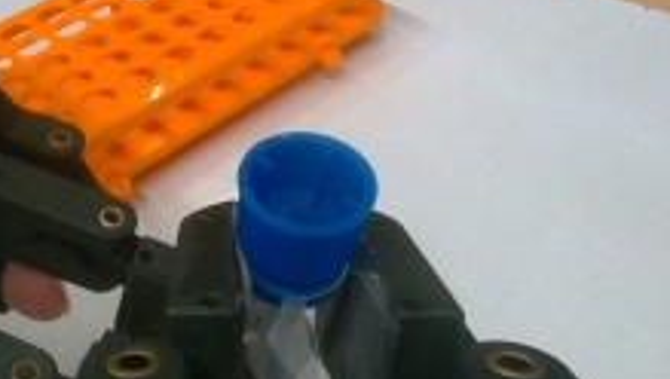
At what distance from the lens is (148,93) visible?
0.965ft

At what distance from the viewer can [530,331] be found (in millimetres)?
259

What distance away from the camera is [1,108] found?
139 millimetres

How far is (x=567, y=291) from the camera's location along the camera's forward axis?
0.889 feet

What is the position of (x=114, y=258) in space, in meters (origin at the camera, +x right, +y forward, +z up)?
(-0.045, 0.131, -0.014)

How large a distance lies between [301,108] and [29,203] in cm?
23.7

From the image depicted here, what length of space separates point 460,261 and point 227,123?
5.55 inches

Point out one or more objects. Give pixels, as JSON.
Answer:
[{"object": "blue cap", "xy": [307, 218]}]

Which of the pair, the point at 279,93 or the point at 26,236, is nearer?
the point at 26,236

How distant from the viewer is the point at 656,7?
44.1 cm

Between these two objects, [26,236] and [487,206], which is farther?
[487,206]

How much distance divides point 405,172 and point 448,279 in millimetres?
63

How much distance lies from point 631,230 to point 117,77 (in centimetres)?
23.0

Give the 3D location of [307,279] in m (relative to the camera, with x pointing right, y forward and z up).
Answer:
(-0.003, 0.074, -0.010)

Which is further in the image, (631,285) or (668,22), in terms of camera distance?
(668,22)

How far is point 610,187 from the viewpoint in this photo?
1.011ft

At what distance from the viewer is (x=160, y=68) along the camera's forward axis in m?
0.304

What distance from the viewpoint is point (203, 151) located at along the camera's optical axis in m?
0.334
